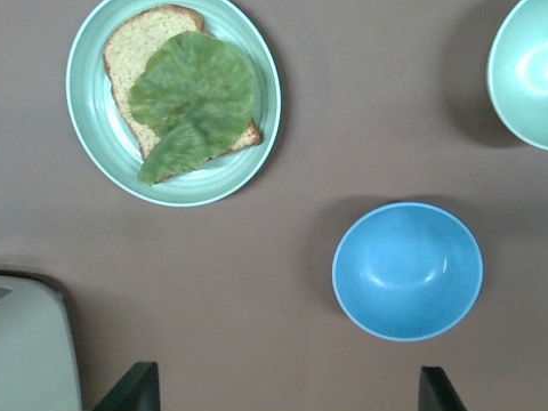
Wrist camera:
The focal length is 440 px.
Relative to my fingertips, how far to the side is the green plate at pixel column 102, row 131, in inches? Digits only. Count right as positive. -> -7.7
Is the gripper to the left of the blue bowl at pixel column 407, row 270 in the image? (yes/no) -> yes
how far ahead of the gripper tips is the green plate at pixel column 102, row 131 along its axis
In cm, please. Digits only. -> 27.0
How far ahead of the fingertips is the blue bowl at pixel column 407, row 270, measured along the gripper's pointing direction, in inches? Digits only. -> 11.1
